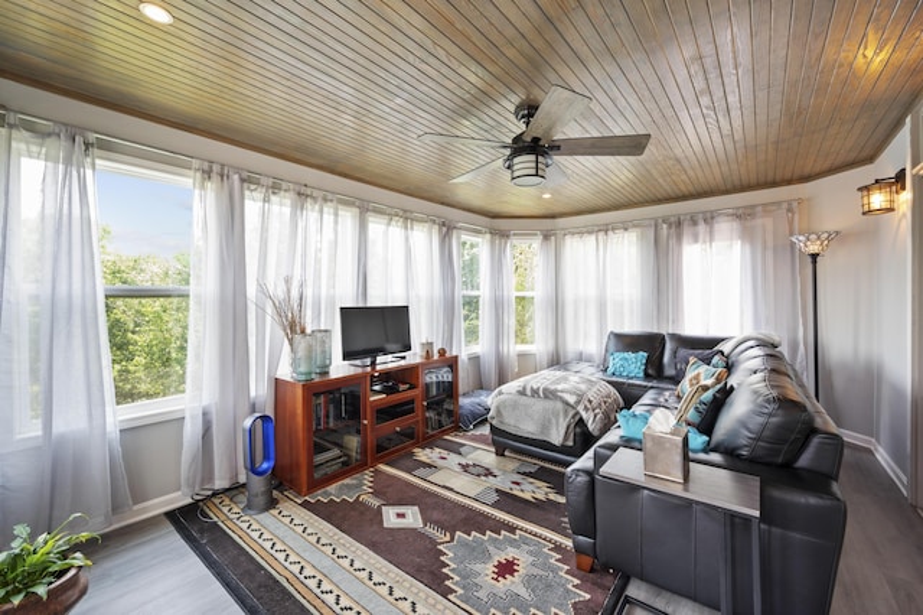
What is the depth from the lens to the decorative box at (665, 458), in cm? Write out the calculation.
Edge pixels: (675, 427), (675, 483)
Actual span parallel to the image plane ≈ 20.3 cm
Apparent span = 483 - 427 = 56 px
Focal length ≈ 370 px
Distance = focal length × actual span / apparent span = 370 × 20.3 / 56 = 134.1 cm
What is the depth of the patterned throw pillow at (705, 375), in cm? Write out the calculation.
Edge pixels: (676, 390), (726, 362)
Actual span parallel to the image plane ≈ 41.3 cm
Apparent span = √((726 - 676)² + (390 - 362)²) = 57 px
Distance = focal length × actual span / apparent span = 370 × 41.3 / 57 = 268.1 cm
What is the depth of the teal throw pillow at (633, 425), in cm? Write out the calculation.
Edge pixels: (632, 410), (632, 441)
Actual span parallel to the image plane ≈ 16.1 cm
Apparent span = 441 - 410 = 31 px
Distance = focal length × actual span / apparent span = 370 × 16.1 / 31 = 192.2 cm
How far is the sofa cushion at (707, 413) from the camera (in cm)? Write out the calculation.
Edge pixels: (726, 382), (701, 433)
Actual span parallel to the image plane ≈ 29.9 cm
Apparent span = √((726 - 701)² + (433 - 382)²) = 57 px
Distance = focal length × actual span / apparent span = 370 × 29.9 / 57 = 194.1 cm
